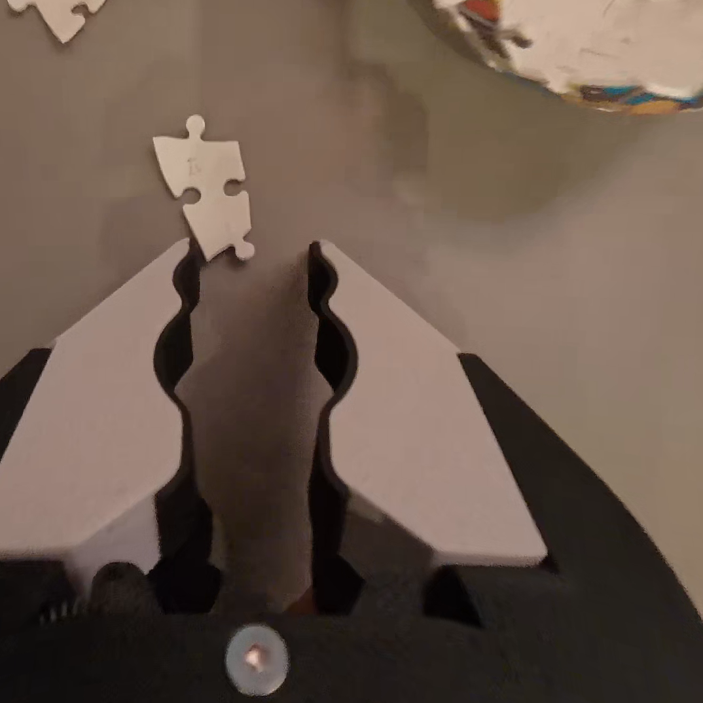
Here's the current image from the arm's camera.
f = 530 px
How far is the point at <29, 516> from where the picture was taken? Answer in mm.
62 mm
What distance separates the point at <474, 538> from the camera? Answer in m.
0.071 m
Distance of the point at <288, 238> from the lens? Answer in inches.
6.1 in
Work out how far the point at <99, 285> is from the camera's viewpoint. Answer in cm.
14.3 cm
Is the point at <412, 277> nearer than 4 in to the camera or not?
no
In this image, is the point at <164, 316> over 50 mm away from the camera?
yes
